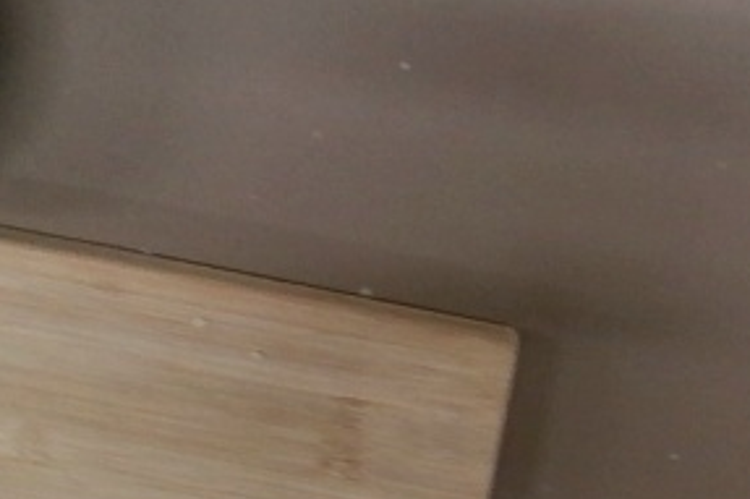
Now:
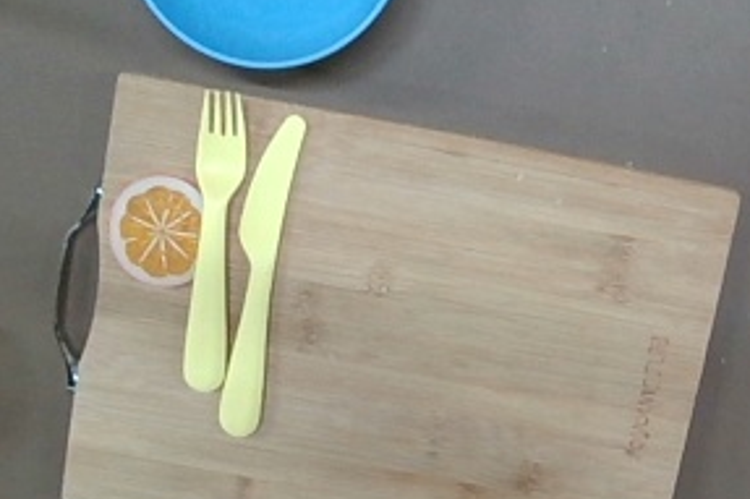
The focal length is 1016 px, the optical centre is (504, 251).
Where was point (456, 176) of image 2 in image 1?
[113, 317]
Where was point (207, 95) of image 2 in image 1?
out of view
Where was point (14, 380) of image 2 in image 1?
out of view
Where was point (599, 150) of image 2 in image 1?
[320, 274]
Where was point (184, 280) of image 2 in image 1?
out of view
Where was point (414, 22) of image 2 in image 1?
[40, 97]
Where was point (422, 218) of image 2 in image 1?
[75, 370]
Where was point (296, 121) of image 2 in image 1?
out of view
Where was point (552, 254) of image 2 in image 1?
[257, 419]
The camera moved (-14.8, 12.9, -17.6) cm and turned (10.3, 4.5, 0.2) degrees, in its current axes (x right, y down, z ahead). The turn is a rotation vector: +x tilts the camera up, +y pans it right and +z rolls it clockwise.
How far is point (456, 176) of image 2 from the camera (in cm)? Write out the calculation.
In image 1: (113, 317)
Lens distortion: small
Corrected for the turn = (113, 317) rotated by (-10.3, -4.5, -0.2) degrees = (6, 512)
Disparity in x = 6 - 456 = -450 px
Pixels from centre = 6 - 504 = -498 px
Depth = (focal length * move right - pixels from centre * move ahead) / disparity = (1016 * (-14.8) - (-498) * (-17.6)) / (-450) = (-15036.8 - 8764.8) / (-450) = -23801.6 / (-450) = 52.9 cm
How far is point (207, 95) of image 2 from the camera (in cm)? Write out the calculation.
In image 1: out of view, so can't triangulate
Estimated depth: about 51.1 cm
